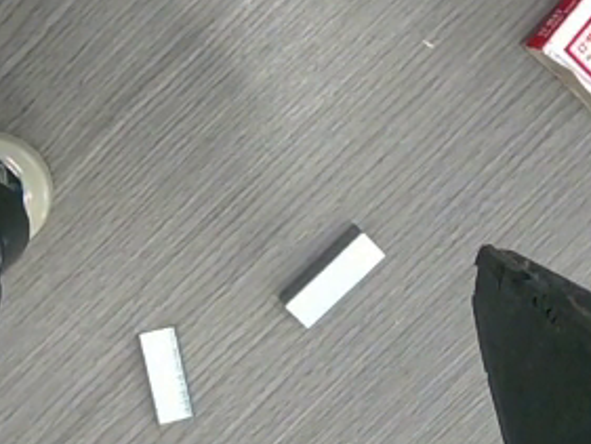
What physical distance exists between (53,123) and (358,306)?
0.392 ft

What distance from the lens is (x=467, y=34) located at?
26.9 centimetres

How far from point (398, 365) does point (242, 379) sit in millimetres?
56

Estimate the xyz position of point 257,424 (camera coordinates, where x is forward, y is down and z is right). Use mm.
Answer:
(294, 70, -14)

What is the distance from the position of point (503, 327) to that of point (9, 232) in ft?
0.401

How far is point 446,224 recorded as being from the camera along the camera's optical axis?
0.944 feet

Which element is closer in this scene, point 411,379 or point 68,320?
point 68,320

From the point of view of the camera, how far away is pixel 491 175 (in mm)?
286

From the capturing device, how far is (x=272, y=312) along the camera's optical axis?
0.927ft

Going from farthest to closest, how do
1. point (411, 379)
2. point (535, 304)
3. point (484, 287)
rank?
point (411, 379), point (484, 287), point (535, 304)

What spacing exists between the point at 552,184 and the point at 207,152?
12.2 cm

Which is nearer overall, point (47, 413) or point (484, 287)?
point (484, 287)

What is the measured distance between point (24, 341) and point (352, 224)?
0.373 ft

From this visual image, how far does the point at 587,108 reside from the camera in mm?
287

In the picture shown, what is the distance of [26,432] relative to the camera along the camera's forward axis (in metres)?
0.274

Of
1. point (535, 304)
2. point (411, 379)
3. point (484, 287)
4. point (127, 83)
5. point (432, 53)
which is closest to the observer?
point (535, 304)

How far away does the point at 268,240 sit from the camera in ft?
0.898

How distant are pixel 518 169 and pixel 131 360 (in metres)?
0.146

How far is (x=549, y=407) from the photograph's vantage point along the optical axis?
11.8 cm

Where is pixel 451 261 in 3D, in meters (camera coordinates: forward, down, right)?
(0.293, 0.013, 0.054)

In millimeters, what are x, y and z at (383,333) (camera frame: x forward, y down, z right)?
(295, 39, 31)

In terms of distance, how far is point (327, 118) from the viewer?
26.6 cm

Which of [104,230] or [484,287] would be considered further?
[104,230]
